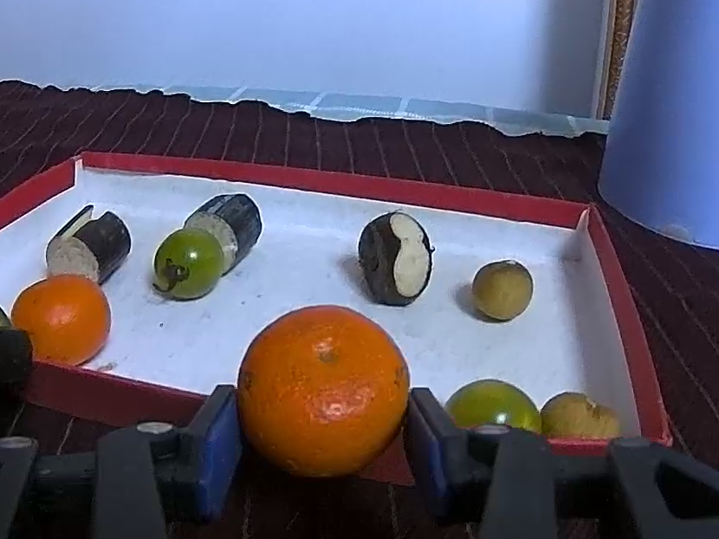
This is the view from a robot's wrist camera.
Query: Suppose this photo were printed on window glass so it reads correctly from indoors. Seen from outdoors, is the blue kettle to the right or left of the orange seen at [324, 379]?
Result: Left
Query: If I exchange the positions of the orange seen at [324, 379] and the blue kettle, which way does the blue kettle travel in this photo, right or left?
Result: Left
